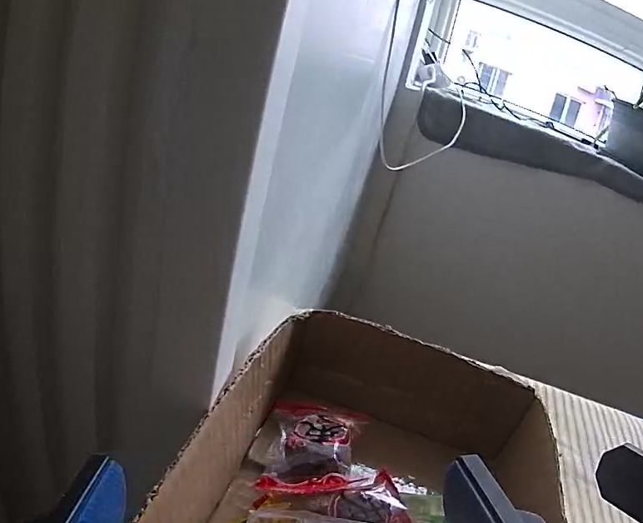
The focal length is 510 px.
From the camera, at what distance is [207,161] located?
6.58 inches

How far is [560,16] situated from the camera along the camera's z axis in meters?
1.26

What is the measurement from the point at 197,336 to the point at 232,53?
0.349 ft

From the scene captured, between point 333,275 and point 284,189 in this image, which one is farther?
point 333,275

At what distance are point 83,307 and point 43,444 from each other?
0.368 feet

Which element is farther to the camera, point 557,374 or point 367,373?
point 557,374

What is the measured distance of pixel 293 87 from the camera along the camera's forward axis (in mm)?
216

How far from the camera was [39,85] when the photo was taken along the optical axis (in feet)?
0.57

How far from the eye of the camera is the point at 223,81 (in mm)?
156

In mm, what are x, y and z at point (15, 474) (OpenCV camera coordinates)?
(-194, 131, 263)

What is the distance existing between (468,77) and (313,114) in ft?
4.31

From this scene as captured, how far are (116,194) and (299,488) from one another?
15.0cm

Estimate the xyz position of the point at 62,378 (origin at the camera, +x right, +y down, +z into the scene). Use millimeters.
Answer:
(-129, 56, 228)

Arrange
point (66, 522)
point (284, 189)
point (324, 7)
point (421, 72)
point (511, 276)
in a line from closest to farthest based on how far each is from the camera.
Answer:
1. point (66, 522)
2. point (324, 7)
3. point (284, 189)
4. point (511, 276)
5. point (421, 72)

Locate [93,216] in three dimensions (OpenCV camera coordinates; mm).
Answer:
(-89, -20, 188)

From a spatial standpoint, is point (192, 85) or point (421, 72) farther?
point (421, 72)

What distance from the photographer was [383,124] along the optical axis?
735 millimetres

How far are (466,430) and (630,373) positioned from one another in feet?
2.22

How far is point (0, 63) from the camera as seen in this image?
17.4cm

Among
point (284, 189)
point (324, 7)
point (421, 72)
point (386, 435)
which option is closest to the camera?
point (324, 7)

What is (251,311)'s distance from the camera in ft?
0.87

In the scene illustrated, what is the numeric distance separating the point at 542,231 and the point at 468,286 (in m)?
0.15

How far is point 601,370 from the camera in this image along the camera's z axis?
80.0 cm
